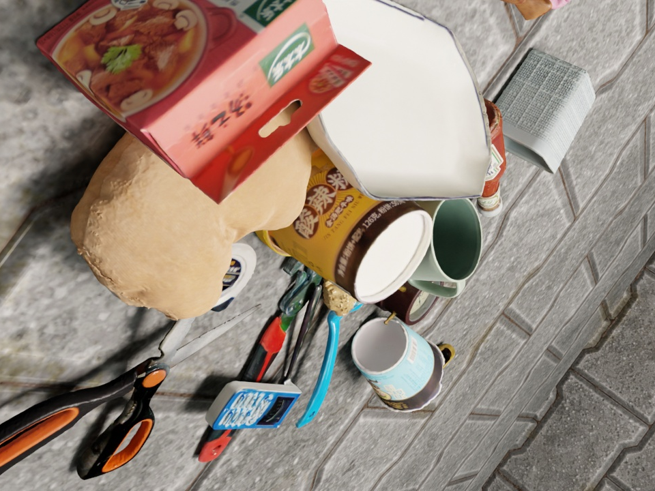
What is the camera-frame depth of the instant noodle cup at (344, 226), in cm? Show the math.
Opposite edges: (306, 190), (422, 261)
Actual size parallel to the image plane ≈ 11.6 cm
Size in the image = sqrt((422 - 306)^2 + (261 - 190)^2) = 136 px
Focal length ≈ 630 px
Distance = focal length * actual size / size in the image = 630 * 11.6 / 136 = 53.7 cm
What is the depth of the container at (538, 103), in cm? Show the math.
Opposite edges: (566, 61), (514, 155)
Actual size parallel to the image plane ≈ 12.9 cm
Size in the image = sqrt((566 - 514)^2 + (155 - 61)^2) = 107 px
Distance = focal length * actual size / size in the image = 630 * 12.9 / 107 = 76.0 cm
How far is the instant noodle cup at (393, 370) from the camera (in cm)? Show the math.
Opposite edges: (354, 334), (438, 393)
Actual size parallel to the image plane ≈ 13.6 cm
Size in the image = sqrt((438 - 354)^2 + (393 - 334)^2) = 103 px
Distance = focal length * actual size / size in the image = 630 * 13.6 / 103 = 83.2 cm
